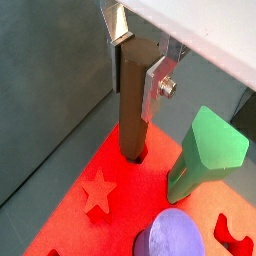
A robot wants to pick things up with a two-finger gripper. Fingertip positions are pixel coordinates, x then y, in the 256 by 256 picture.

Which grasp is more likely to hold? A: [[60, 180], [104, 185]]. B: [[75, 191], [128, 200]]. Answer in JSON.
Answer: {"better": "B", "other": "finger_hits_object"}

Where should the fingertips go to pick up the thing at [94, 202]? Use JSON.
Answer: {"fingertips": [[77, 215], [124, 184]]}

